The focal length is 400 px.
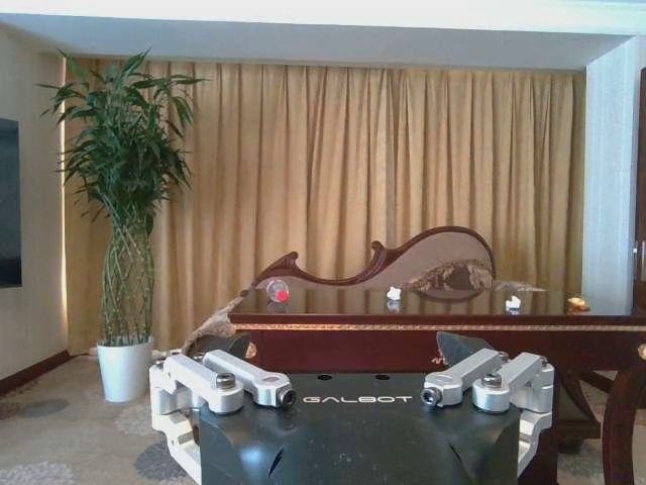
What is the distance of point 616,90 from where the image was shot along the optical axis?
2552 millimetres

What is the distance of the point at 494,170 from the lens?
3.265 metres

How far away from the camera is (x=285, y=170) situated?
314.7 cm

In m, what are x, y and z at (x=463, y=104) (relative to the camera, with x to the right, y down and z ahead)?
(1.127, -1.163, 3.219)

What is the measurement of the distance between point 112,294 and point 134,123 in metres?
1.024

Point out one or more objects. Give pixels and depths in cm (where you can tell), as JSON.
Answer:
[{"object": "bottle", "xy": [278, 291], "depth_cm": 113.3}, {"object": "wads", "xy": [394, 293]}]

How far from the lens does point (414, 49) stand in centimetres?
269.0

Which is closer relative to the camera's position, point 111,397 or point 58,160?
point 111,397

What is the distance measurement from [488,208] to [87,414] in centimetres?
311.4

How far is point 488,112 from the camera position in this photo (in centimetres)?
321.3

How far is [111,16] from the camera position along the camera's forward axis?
7.569 ft

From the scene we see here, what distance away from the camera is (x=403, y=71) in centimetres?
318.2

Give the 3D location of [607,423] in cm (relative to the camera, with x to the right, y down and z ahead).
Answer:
(83.5, 52.2, 116.8)

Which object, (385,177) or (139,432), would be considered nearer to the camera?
(139,432)

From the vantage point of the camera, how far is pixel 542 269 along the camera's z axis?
3.287 m

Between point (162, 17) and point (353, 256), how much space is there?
2040 mm

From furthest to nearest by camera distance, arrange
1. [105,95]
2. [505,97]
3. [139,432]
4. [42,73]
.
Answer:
[505,97] → [42,73] → [105,95] → [139,432]

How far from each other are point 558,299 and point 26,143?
320.7 centimetres
